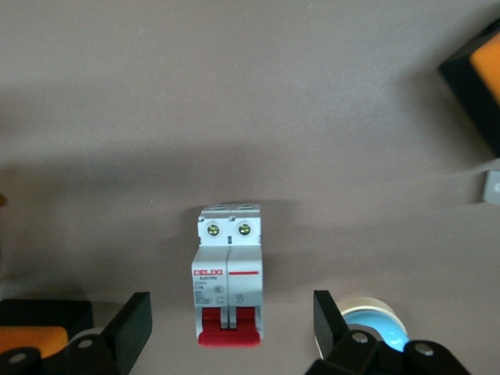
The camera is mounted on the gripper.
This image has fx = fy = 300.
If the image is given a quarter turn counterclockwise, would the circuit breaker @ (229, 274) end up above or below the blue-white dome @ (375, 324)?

below

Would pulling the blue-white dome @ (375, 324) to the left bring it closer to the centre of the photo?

yes

